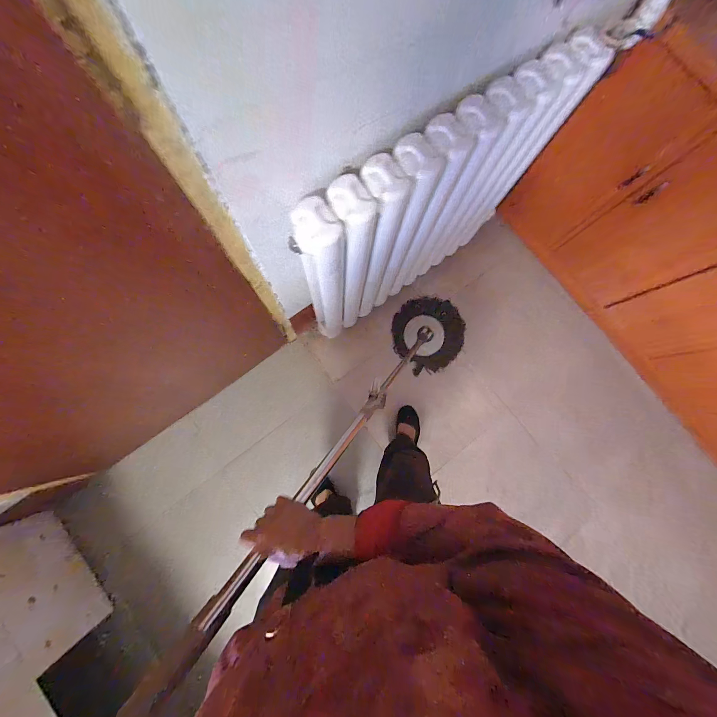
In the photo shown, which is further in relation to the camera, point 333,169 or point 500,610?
point 333,169

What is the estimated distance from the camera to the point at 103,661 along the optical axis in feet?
3.20

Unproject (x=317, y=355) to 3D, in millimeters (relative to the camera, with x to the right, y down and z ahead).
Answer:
(-166, -11, 1267)

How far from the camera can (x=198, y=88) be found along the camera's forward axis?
0.31m

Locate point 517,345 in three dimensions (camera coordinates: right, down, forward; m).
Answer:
(0.699, -0.056, 1.368)

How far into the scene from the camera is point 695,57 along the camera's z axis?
0.75 m

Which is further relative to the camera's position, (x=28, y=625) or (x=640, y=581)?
(x=640, y=581)

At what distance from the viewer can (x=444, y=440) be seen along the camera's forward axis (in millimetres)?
1211

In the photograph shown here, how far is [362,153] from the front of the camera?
0.53m

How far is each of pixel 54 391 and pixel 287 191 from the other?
93.3 centimetres

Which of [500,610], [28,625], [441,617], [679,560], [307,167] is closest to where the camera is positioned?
[500,610]

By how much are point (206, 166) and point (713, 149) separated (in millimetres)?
1211

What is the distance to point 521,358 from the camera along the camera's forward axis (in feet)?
4.46

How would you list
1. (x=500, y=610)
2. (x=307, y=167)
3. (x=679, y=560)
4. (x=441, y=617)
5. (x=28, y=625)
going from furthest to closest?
(x=679, y=560), (x=28, y=625), (x=307, y=167), (x=441, y=617), (x=500, y=610)

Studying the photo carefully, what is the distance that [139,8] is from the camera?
9.33 inches

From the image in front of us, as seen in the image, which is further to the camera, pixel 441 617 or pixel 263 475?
pixel 263 475

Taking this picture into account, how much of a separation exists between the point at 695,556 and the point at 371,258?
4.787 ft

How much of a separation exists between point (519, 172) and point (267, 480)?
1.33 m

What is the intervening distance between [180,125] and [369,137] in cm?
31.5

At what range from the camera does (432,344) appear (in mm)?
1264

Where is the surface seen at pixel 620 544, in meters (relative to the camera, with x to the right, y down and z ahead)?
(1.005, 0.713, 1.198)

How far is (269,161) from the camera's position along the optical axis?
43.8 cm

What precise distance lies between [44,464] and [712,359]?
2.29 metres
